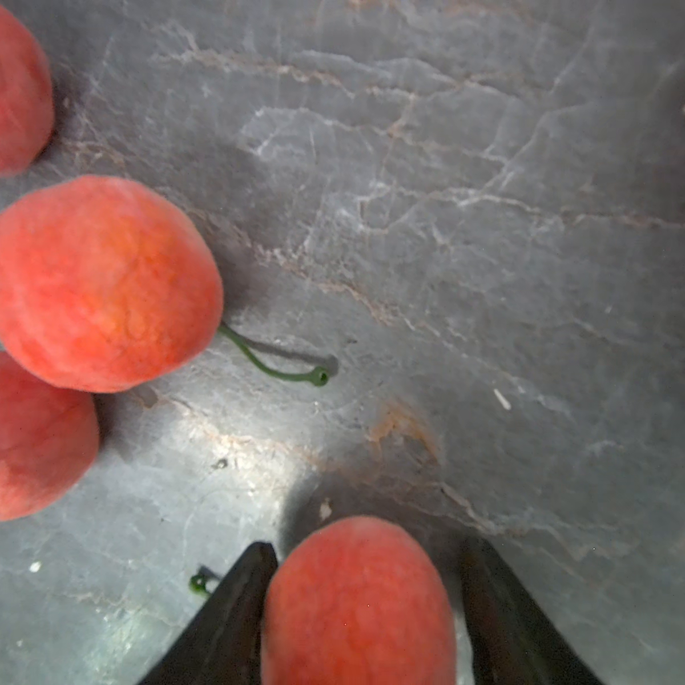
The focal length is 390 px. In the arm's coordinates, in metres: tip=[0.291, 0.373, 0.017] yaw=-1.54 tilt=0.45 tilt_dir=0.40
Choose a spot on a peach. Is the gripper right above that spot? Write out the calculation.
Peach: at (359, 605)
Where the gripper would land: (361, 560)
Offset right in the picture: about 0.004 m
Offset up in the picture: about 0.006 m (measured parallel to the ground, though from here the point appears below the landing spot)
Picture right, in the arm's axes = (cos(yaw), sin(yaw)) = (cos(-1.54), sin(-1.54)) = (0.031, -1.000)
Picture up, in the arm's axes = (-sin(yaw), cos(yaw)) = (1.000, 0.031)
Move = offset right * picture right + offset up * picture up = 0.004 * (0.031, -1.000) + 0.006 * (1.000, 0.031) = (0.006, -0.004) m
Goal = tip + move = (0.291, 0.373) + (0.006, -0.004) = (0.297, 0.369) m
Distance to move = sqrt(0.006^2 + (-0.004)^2) = 0.007 m
Lined up (within 0.02 m)? 0.007 < 0.02, so yes
